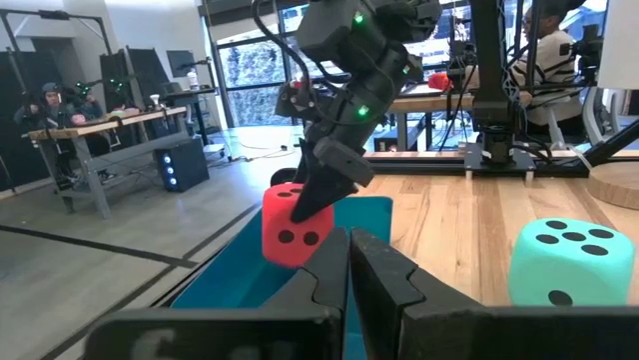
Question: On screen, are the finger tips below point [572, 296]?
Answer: Nope

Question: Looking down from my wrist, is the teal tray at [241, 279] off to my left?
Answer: Yep

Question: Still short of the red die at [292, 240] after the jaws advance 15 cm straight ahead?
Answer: Yep

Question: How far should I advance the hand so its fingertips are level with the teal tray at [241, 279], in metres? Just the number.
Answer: 0.236

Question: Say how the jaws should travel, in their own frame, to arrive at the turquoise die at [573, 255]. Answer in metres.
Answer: 0.196 to the right, 0.090 down and 0.131 forward

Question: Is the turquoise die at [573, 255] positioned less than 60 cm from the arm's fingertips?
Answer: Yep

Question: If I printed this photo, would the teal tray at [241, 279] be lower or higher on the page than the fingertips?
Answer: Lower

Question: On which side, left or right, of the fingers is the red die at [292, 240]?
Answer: left

